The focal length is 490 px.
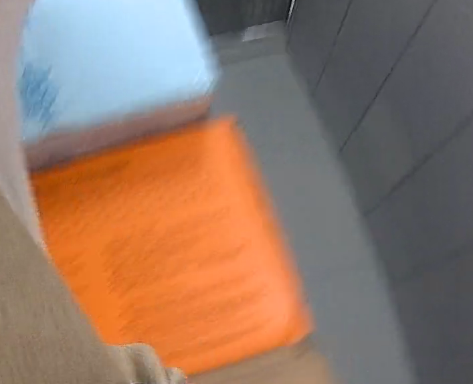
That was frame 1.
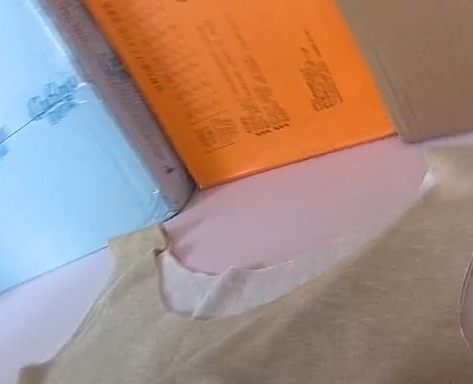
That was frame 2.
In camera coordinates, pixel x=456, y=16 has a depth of 0.26 m.
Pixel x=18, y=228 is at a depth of 0.47 m.
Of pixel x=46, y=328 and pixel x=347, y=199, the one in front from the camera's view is pixel x=347, y=199.
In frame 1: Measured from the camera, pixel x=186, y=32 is 0.38 m away.
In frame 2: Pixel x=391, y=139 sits 0.35 m from the camera.
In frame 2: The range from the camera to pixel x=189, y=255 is 0.35 m.
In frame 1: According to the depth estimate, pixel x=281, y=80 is 4.21 m from the camera.
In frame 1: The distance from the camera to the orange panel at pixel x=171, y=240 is 0.37 m.
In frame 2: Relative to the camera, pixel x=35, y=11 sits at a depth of 0.37 m.
